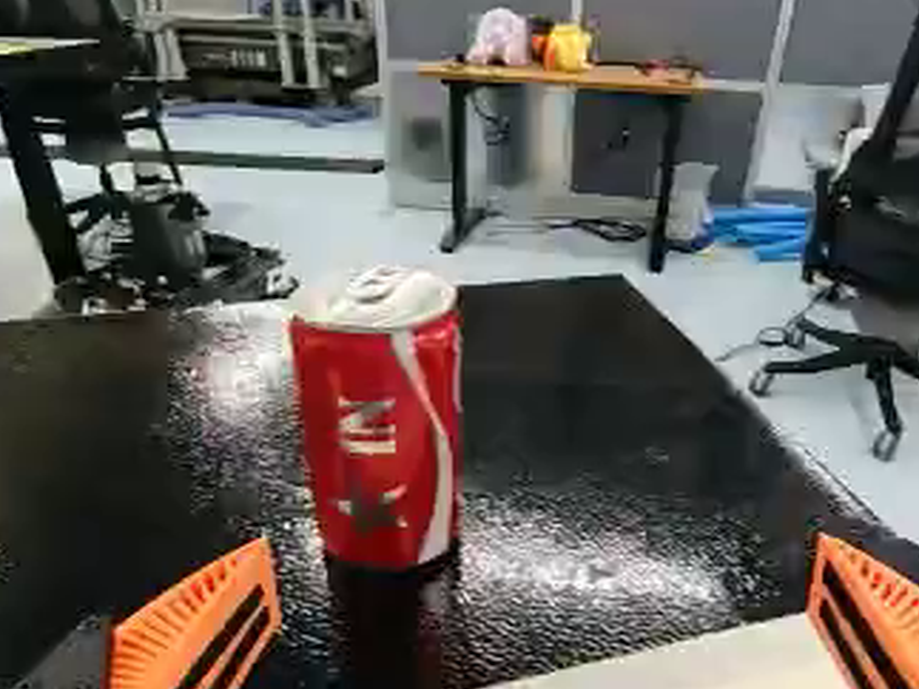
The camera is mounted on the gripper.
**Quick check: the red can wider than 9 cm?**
no

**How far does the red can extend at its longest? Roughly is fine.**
I'd say 11 cm.

